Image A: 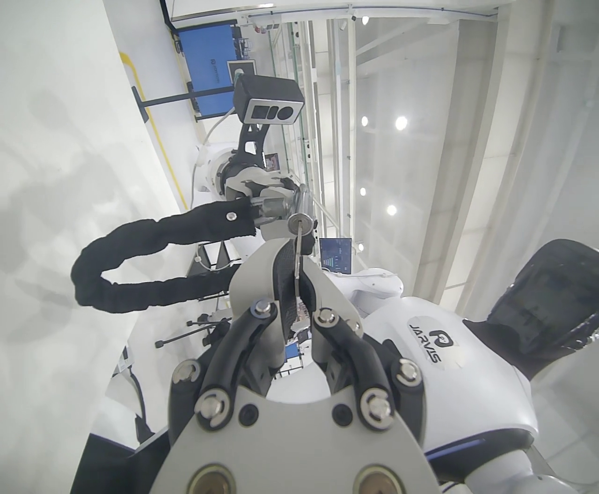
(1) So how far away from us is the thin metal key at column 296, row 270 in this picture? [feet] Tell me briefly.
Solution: Close to 0.4 ft.
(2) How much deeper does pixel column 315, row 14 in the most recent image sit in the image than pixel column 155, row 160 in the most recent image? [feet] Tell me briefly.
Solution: Approximately 8.8 ft.
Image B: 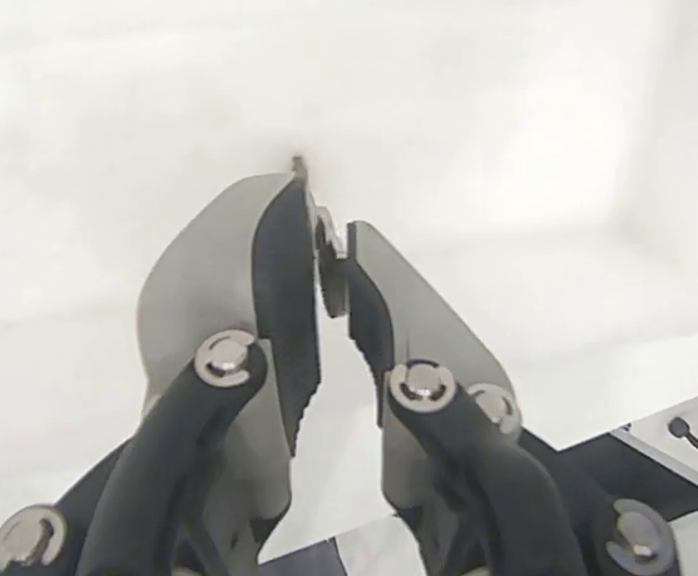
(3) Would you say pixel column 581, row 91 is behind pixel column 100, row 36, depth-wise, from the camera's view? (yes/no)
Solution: yes
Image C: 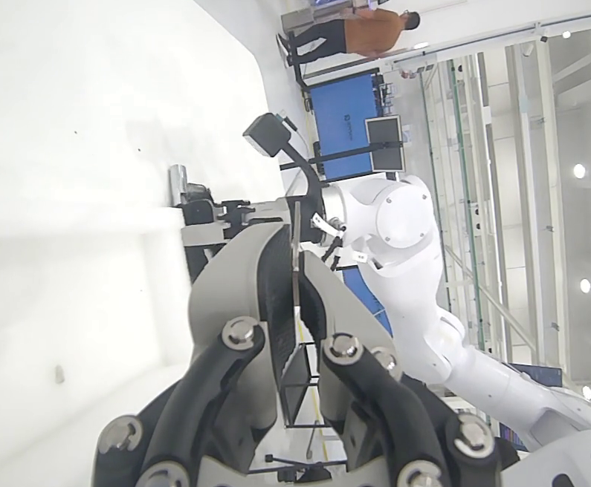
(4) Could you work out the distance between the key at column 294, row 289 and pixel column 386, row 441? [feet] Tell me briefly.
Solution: Around 0.2 ft, point to point.
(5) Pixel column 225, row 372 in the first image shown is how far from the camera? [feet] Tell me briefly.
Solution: Depth: 0.2 ft.
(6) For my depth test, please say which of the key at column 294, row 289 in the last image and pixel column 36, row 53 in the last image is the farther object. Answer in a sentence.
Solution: It would be pixel column 36, row 53 in the last image.
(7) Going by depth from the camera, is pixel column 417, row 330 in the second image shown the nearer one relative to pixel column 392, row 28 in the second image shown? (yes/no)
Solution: yes
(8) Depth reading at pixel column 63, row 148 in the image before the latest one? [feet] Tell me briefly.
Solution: Roughly 0.4 ft from the viewpoint.
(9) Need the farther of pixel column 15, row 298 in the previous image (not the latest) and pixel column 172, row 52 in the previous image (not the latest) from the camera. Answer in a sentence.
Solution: The more distant is pixel column 15, row 298 in the previous image (not the latest).
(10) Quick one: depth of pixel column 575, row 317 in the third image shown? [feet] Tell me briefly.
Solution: Estimated at 16.2 ft.
